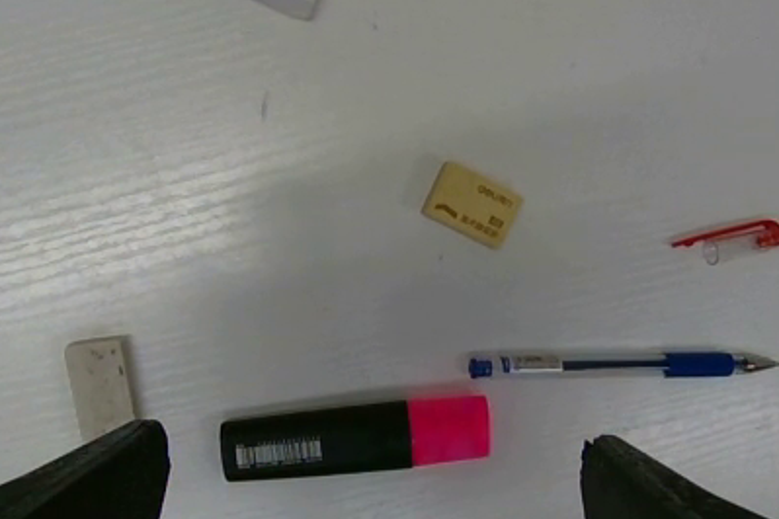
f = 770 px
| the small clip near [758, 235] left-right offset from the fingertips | right by 156 millimetres |
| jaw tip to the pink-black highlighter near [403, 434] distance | 150 millimetres |
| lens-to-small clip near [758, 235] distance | 322 millimetres |
